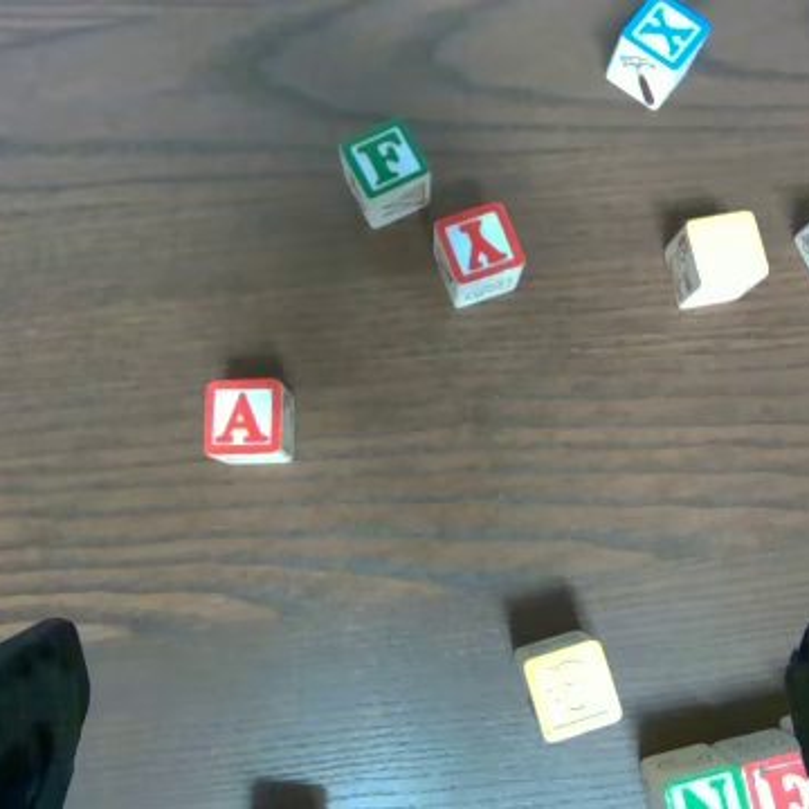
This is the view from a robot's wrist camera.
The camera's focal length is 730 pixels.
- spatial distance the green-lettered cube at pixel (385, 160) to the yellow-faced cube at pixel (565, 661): 21.6 centimetres
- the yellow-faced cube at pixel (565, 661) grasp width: 3.0 centimetres
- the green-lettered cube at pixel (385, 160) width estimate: 3.4 centimetres
